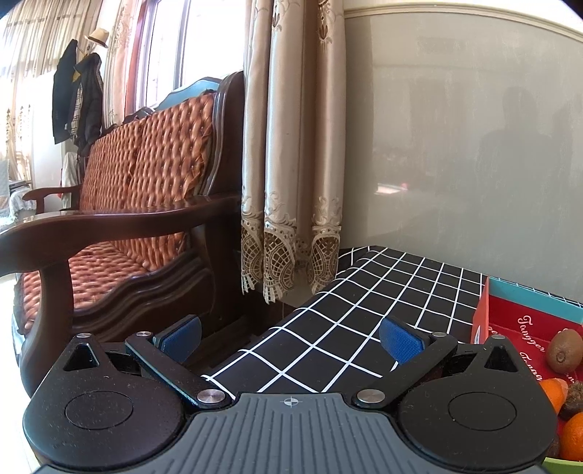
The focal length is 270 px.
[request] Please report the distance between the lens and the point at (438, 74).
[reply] 15.1 in.
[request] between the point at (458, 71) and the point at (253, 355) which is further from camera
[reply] The point at (458, 71).
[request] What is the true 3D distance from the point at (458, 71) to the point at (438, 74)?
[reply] 1.7 in.
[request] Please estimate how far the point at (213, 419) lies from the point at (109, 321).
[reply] 20.8 in.
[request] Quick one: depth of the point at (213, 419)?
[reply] 2.0 in.
